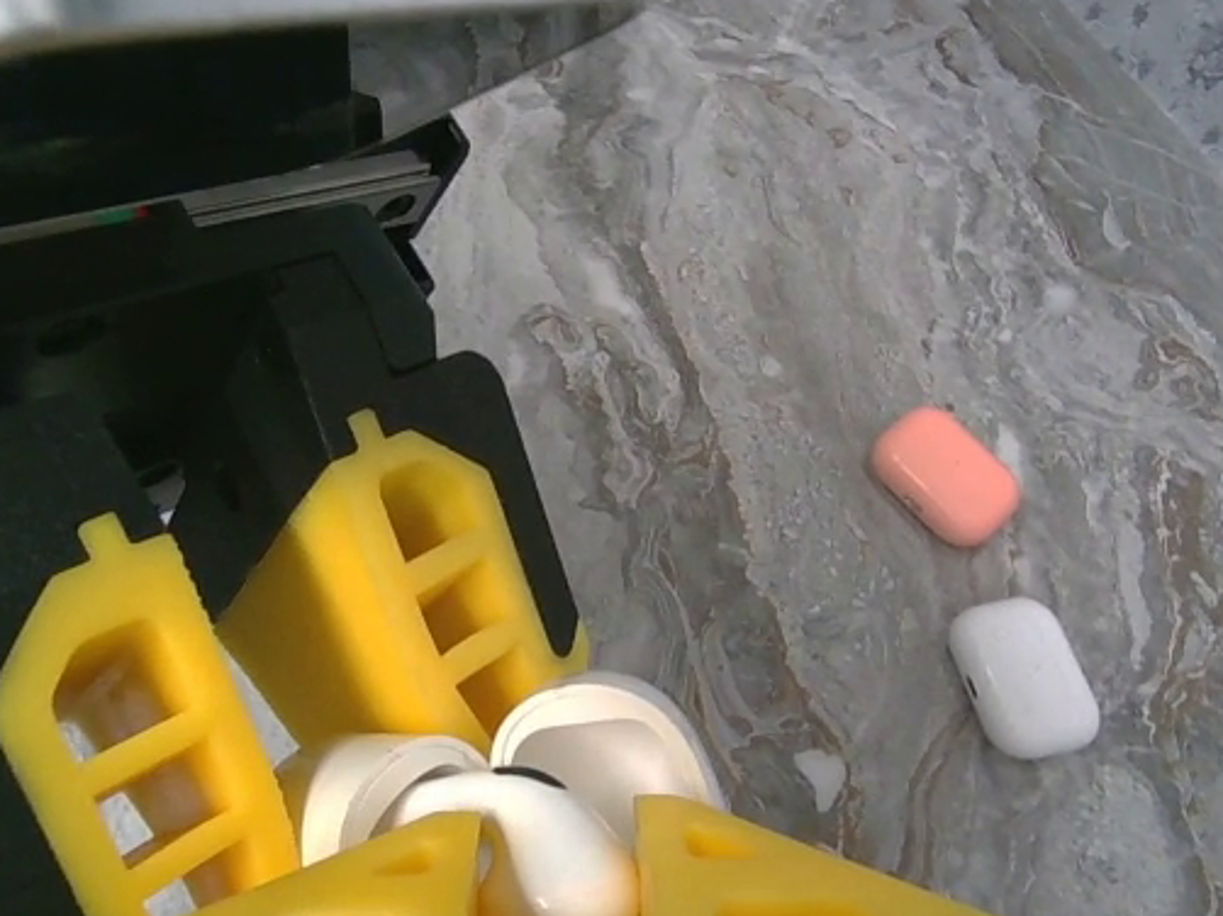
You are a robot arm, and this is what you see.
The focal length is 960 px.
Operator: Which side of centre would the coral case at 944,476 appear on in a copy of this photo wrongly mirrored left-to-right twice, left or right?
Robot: Right.
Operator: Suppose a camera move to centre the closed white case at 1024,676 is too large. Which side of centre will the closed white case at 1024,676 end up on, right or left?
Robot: Left.
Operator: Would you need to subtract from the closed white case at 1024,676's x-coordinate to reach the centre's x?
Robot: Yes.
